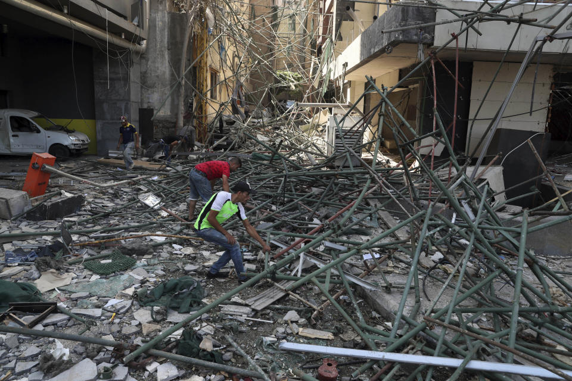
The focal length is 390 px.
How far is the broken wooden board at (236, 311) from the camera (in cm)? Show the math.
Opposite edges: (220, 308), (253, 312)
Physical size ≈ 31.0 cm
Apparent size = sqrt((253 - 220)^2 + (312 - 308)^2) = 33 px
Depth = focal length * physical size / apparent size = 390 * 31.0 / 33 = 366.4 cm
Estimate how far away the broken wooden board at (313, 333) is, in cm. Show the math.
Opposite edges: (298, 331), (334, 338)
Physical size ≈ 31.8 cm
Apparent size = sqrt((334 - 298)^2 + (338 - 331)^2) = 37 px
Depth = focal length * physical size / apparent size = 390 * 31.8 / 37 = 335.2 cm
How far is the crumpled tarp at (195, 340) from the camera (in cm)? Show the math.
Opposite edges: (176, 344), (222, 354)
Physical size ≈ 35.4 cm
Apparent size = sqrt((222 - 176)^2 + (354 - 344)^2) = 47 px
Depth = focal length * physical size / apparent size = 390 * 35.4 / 47 = 293.7 cm
